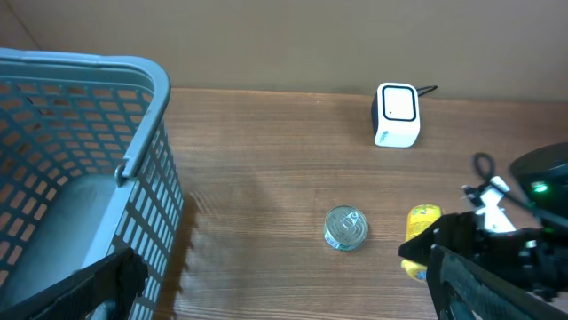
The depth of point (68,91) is 38.7 centimetres.
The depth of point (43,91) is 38.8 centimetres.
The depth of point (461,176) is 60.5 centimetres.
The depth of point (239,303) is 45.8 centimetres.
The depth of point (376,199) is 57.0 centimetres.
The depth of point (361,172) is 60.4 centimetres.
